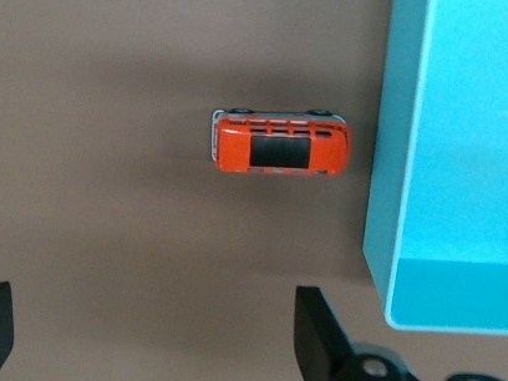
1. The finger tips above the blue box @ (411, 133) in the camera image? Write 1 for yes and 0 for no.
0.
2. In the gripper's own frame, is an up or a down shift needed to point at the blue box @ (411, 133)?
In the gripper's frame, pointing straight at the blue box @ (411, 133) requires the gripper to move up.
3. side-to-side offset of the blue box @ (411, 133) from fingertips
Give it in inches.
The left-right offset of the blue box @ (411, 133) with respect to the end effector is 6.7 in to the right.
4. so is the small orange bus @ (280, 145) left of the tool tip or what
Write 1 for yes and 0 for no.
0
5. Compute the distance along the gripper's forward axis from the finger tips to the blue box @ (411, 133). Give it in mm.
Measured along the approach axis, the fingertips are short of the blue box @ (411, 133) by 181 mm.
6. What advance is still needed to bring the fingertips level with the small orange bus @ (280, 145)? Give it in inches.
The approach-axis offset between the TCP and the small orange bus @ (280, 145) is 9.0 in.
